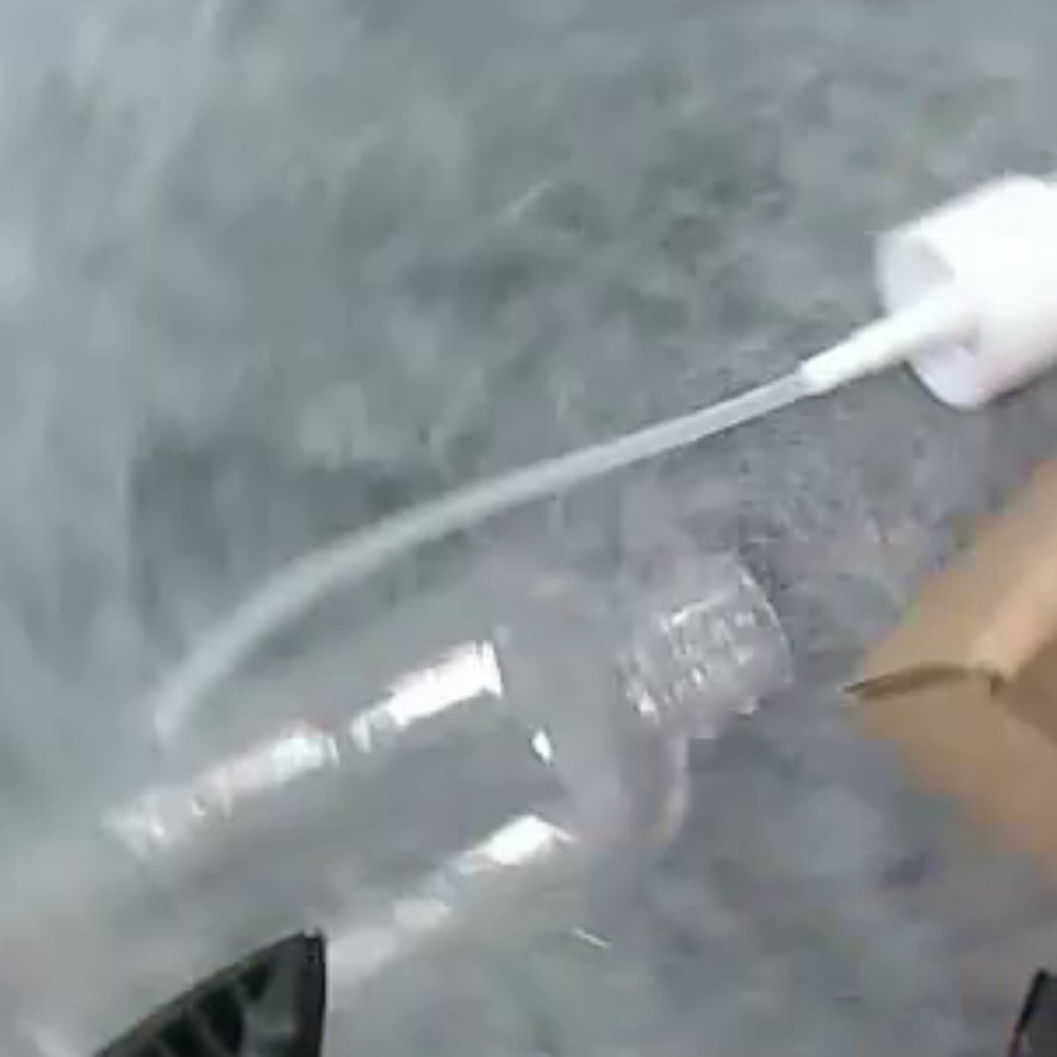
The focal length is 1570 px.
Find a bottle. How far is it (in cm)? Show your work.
Pixel: (421, 789)
Opposite edges: (238, 697), (376, 988)
Size in the image = √((376 − 238)² + (988 − 697)²) = 322 px
Physical size ≈ 4.2 cm
Distance = focal length × physical size / size in the image = 1570 × 4.2 / 322 = 20.5 cm
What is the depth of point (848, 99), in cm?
21.2
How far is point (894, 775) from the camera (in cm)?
21.0
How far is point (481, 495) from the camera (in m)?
0.21
